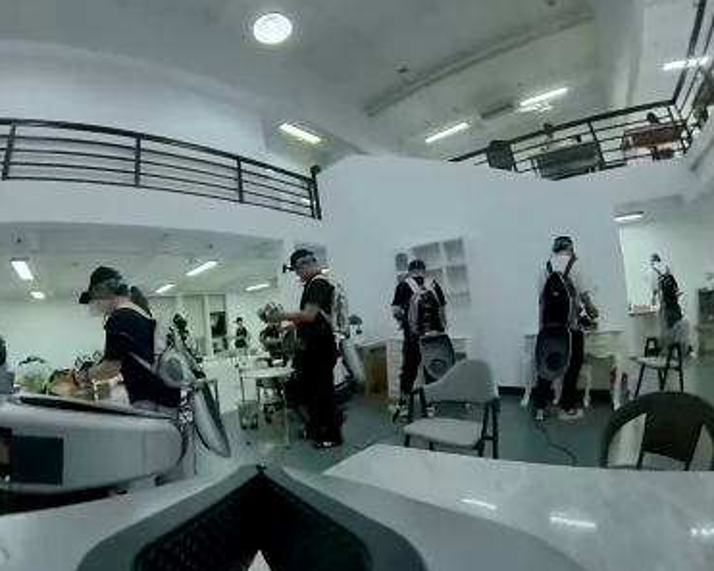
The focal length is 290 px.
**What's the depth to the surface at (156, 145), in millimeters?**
2896 millimeters

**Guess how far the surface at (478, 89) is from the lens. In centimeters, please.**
568.8 centimeters

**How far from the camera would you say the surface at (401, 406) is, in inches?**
112.6 inches

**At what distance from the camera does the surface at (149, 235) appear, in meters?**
2.983 meters

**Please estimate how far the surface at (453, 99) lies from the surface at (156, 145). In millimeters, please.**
5902 millimeters

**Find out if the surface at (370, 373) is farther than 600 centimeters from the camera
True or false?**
false

